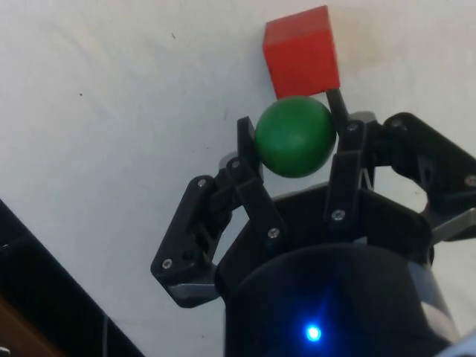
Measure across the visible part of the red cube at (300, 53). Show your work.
Real size ≈ 4.9 cm
Edges: (266, 61), (334, 47)
Size in the image = sqrt((334 - 266)^2 + (61 - 47)^2) = 69 px
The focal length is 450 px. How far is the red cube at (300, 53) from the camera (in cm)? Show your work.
Depth = focal length * real size / size in the image = 450 * 4.9 / 69 = 32.0 cm
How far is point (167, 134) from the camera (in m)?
0.451
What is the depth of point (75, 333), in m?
0.836
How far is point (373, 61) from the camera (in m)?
0.380
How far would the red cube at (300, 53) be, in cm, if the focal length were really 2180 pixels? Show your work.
Depth = focal length * real size / size in the image = 2180 * 4.9 / 69 = 154.8 cm
